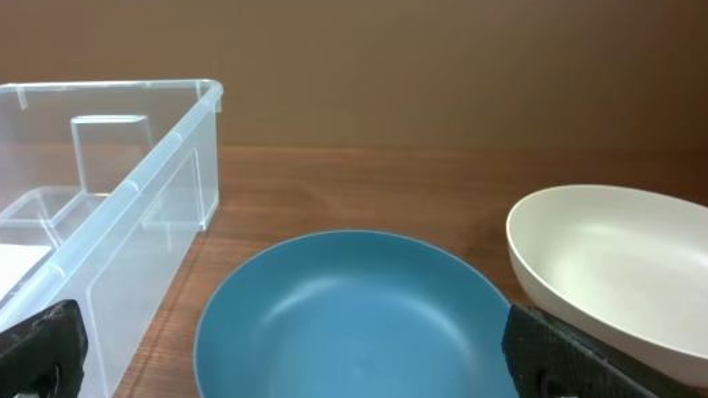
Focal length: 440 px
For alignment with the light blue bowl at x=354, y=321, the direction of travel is right.
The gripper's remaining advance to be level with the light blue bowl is 17.9 cm.
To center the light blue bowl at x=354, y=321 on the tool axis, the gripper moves 3.5 cm to the right and 17.5 cm down.
